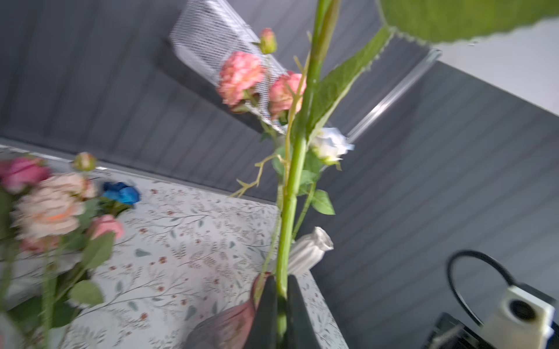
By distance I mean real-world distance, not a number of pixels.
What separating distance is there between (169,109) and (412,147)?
2.826ft

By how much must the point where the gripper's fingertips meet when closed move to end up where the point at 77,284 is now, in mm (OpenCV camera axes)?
(-302, 102, 198)

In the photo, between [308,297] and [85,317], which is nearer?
[85,317]

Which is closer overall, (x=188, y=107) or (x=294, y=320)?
(x=294, y=320)

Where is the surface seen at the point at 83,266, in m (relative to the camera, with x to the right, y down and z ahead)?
(-0.306, 0.134, 0.305)

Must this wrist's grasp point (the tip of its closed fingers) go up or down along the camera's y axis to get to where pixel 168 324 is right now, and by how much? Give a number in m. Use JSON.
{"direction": "down", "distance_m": 0.221}

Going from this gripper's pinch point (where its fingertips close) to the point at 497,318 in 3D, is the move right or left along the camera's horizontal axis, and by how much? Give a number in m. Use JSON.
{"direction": "right", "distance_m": 0.270}

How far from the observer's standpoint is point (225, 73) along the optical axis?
26.2cm

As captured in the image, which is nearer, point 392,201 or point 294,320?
point 294,320

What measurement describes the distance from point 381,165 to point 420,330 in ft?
1.82

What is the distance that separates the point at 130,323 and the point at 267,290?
0.42 meters

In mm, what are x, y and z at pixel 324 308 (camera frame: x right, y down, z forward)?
(173, 482, 755)

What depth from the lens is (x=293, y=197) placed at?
74mm

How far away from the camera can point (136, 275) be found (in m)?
0.40

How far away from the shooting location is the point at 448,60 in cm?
77.0

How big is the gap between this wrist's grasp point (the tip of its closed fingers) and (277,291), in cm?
1.4

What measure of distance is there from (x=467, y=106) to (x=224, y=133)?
0.86m

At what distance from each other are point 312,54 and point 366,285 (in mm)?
897

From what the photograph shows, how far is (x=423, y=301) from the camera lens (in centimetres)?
66.0

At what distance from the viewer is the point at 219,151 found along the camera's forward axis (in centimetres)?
68.0

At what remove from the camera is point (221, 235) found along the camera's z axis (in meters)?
0.63

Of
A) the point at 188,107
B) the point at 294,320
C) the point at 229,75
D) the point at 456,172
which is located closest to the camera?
the point at 294,320

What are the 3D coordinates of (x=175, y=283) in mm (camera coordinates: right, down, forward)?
(-233, 228, 438)

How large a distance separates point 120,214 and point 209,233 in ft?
0.74

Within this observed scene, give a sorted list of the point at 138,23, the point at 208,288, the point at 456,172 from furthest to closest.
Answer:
the point at 456,172 > the point at 208,288 > the point at 138,23

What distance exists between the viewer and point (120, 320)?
337mm

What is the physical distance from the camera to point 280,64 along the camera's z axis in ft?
1.81
